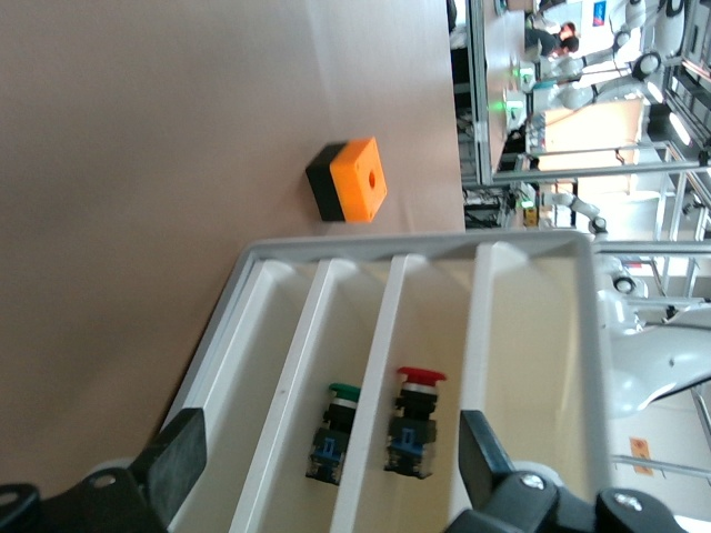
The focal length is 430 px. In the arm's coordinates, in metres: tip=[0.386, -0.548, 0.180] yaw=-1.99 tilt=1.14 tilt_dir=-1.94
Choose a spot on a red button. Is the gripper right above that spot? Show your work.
Red button: at (418, 429)
Spot straight below the gripper: (41, 381)
Gap right in the image ≈ 0.160 m
Gap up in the image ≈ -0.062 m
Image right, in the arm's axes = (cos(yaw), sin(yaw)) = (cos(-1.99), sin(-1.99)) = (-0.407, -0.913)
Image up, in the arm's axes = (-sin(yaw), cos(yaw)) = (0.913, -0.407)
Move = gap right * image right + gap up * image up = 0.160 * (-0.407, -0.913) + (-0.062) * (0.913, -0.407) = (-0.122, -0.121) m
Target = tip + move = (0.386, -0.548) + (-0.122, -0.121) = (0.264, -0.669) m
Length of the move = sqrt((-0.122)^2 + (-0.121)^2) = 0.172 m
Lined up (within 0.02 m)? 0.172 >= 0.02, so no
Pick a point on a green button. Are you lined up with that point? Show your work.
Green button: at (334, 433)
Spot straight below the gripper: (41, 381)
Gap right in the image ≈ 0.161 m
Gap up in the image ≈ -0.076 m
Image right, in the arm's axes = (cos(yaw), sin(yaw)) = (cos(-1.99), sin(-1.99)) = (-0.407, -0.913)
Image up, in the arm's axes = (-sin(yaw), cos(yaw)) = (0.913, -0.407)
Move = gap right * image right + gap up * image up = 0.161 * (-0.407, -0.913) + (-0.076) * (0.913, -0.407) = (-0.135, -0.116) m
Target = tip + move = (0.386, -0.548) + (-0.135, -0.116) = (0.251, -0.664) m
Length of the move = sqrt((-0.135)^2 + (-0.116)^2) = 0.178 m
Lined up (within 0.02 m)? 0.178 >= 0.02, so no
